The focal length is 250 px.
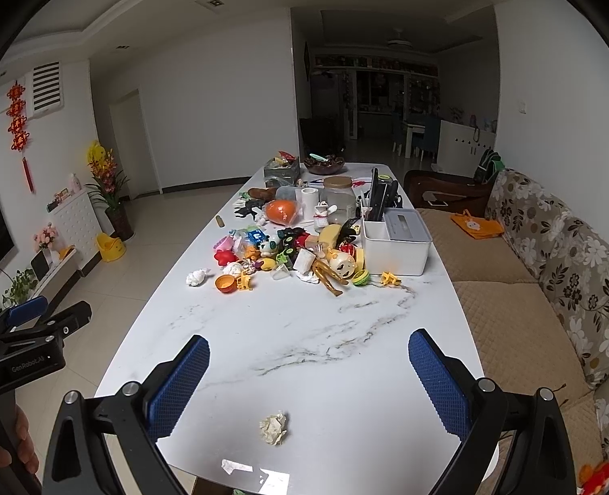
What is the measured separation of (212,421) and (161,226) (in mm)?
2851

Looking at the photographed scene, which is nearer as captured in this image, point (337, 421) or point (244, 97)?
point (337, 421)

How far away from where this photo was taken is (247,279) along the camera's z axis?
57.5 centimetres

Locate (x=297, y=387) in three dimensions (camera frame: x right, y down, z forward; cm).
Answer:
(-1.3, 23.7, 37.4)

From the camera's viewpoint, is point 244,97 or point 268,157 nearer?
point 244,97

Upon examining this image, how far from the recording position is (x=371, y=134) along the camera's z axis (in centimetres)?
599.6

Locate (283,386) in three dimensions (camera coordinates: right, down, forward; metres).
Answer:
(-0.037, 0.238, 0.377)

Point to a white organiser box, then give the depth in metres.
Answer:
(395, 245), 0.547 metres

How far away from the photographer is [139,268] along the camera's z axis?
1.953 m

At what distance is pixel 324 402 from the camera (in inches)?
13.66

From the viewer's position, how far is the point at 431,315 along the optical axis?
47.9 centimetres

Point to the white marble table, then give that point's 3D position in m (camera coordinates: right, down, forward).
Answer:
(307, 342), at (0.005, 0.183, 0.454)

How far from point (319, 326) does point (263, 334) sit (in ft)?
0.383

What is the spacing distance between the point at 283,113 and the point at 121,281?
274.4 cm

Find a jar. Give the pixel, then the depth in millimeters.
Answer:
[339,199], 767 millimeters

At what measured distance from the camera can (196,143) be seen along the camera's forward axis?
10.532 feet

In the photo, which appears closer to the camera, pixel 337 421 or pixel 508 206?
pixel 337 421

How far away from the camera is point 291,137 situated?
3139 millimetres

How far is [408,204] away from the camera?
3.120 ft

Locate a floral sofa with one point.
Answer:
[549, 277]

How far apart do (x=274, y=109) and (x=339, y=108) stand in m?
2.411

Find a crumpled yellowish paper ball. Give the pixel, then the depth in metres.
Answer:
[273,427], 0.309 metres
